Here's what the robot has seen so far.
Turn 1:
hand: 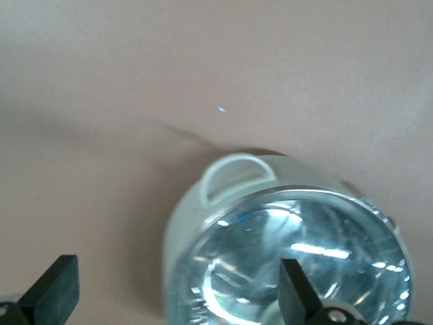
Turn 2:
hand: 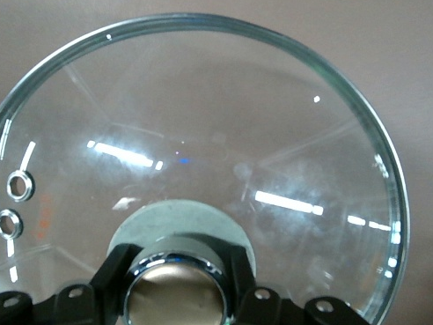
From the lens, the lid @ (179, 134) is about 301 mm away.
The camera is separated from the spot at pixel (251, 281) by 130 mm.
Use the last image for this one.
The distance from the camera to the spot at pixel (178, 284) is 131 mm.
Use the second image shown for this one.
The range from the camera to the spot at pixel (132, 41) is 285 mm.
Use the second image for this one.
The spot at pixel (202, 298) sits 131 mm from the camera.
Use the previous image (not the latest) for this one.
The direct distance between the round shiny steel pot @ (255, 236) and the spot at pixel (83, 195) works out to 220 mm.
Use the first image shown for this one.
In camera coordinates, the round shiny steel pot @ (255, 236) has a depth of 425 mm.
